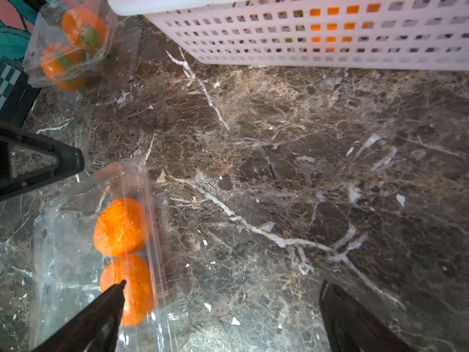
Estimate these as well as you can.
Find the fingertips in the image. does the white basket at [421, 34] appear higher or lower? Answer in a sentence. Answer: The white basket at [421, 34] is higher in the image.
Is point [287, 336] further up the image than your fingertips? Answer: No.
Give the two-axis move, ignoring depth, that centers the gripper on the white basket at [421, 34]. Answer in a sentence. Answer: To center the white basket at [421, 34] on the tool axis, the gripper moves 5.0 inches right and 4.3 inches up.
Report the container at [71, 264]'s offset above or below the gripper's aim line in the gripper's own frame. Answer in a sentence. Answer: The up/down move of the end effector in its own frame that lines it up with the container at [71, 264] is 5.0 inches down.
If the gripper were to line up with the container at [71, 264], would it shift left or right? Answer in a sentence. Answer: To reach the container at [71, 264], the hand has to go left.
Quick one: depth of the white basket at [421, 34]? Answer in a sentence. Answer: The photo places the white basket at [421, 34] at a depth of 5.0 inches.
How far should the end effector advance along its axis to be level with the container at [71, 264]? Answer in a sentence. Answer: The forward offset of the container at [71, 264] from the gripper's fingertips along the approach axis is 5.0 inches.
